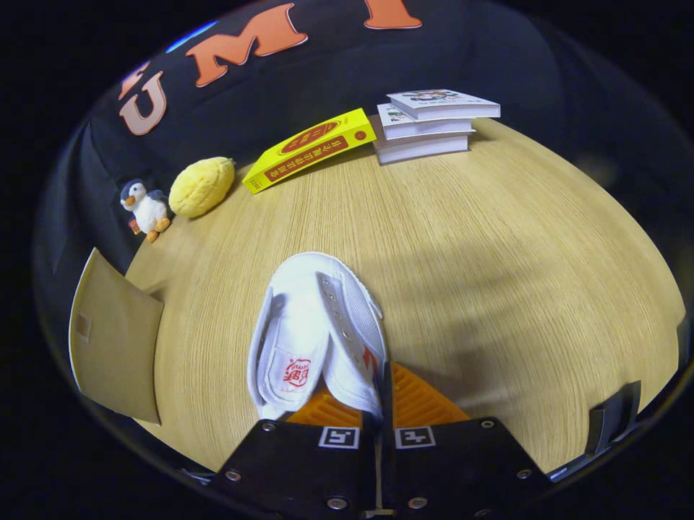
### What's the camera-distance offset of point 241,133 beyond point 532,281?
43.8 cm

### Tell me the distance from the viewpoint to the wooden table @ 521,274.
16.1 cm

### Between point 334,147 and point 189,190, which is nearer the lens?
point 334,147

### Estimate depth: point 538,256.
16.3 cm

### What is the distance between the camera and point 541,282?
14.9 cm

